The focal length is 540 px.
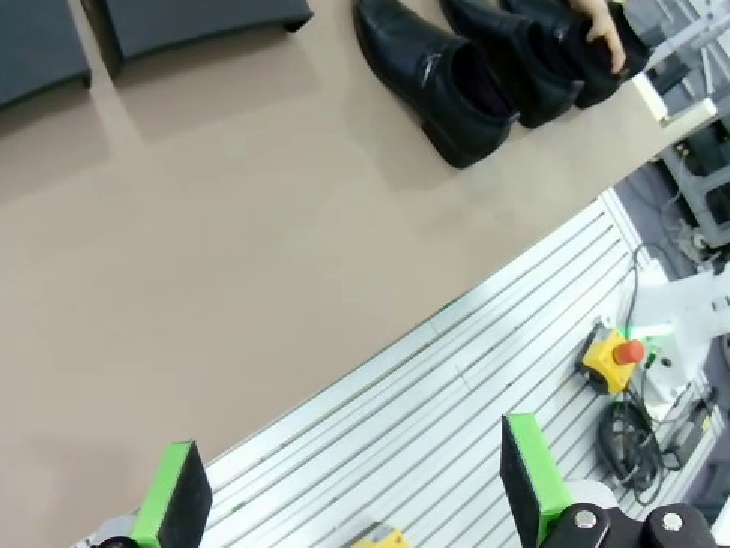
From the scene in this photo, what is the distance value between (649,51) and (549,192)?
1.351 feet

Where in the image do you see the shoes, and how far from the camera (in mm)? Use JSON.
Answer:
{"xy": [440, 54], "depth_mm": 584}

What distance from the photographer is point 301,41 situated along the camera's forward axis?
60.7 cm

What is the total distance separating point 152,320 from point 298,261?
6.01 inches

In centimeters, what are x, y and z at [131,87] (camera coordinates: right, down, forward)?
(-23.6, -19.1, 50.1)

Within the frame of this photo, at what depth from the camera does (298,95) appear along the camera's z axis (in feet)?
1.915

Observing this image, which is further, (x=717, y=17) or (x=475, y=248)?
(x=717, y=17)

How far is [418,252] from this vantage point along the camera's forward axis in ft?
1.952

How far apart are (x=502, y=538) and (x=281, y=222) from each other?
1.764 feet

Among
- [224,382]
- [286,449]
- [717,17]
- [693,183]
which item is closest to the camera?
[224,382]

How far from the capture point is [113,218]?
464mm

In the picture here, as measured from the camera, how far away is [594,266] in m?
0.918

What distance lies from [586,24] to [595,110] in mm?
149

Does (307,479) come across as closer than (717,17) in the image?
Yes

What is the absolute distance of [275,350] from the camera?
19.65 inches

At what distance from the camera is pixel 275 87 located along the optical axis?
0.573 m

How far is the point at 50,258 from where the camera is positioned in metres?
0.430

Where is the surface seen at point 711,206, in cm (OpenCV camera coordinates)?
(183.4, -36.5, 248.6)
